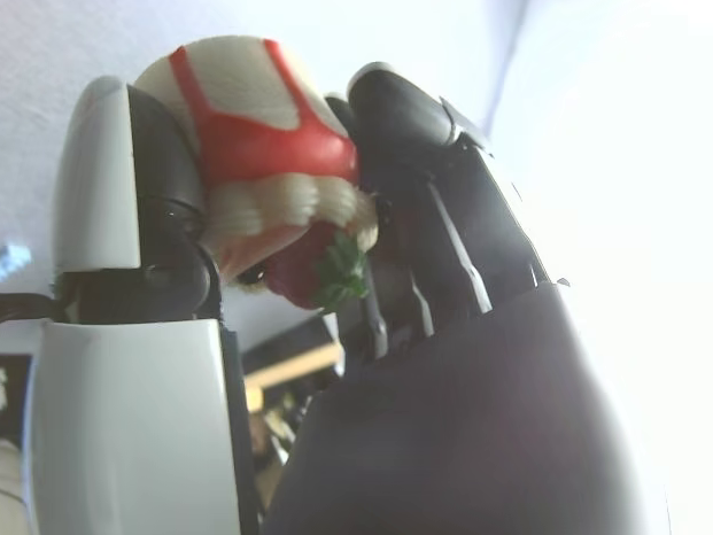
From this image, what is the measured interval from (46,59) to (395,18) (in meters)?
0.200

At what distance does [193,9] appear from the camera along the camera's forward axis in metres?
0.200

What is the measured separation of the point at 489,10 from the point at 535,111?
0.372 ft

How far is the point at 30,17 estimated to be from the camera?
0.172 m

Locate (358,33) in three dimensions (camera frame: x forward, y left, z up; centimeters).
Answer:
(25.8, -0.2, 15.6)

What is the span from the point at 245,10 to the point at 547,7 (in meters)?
0.227

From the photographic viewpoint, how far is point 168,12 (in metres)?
0.195

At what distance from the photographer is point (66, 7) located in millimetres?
174

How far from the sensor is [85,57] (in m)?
0.197

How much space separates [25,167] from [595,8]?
0.379 meters

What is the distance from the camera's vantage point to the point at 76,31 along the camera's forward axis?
18.5cm

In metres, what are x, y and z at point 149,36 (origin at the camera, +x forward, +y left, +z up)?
(0.202, 0.105, 0.118)

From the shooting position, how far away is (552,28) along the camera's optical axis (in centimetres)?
29.1

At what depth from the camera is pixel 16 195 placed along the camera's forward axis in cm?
25.2

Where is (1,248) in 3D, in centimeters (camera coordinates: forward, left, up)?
(28.7, 25.8, 1.4)

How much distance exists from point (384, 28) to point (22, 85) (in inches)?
8.22

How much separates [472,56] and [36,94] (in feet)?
1.011

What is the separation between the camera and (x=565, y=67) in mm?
302
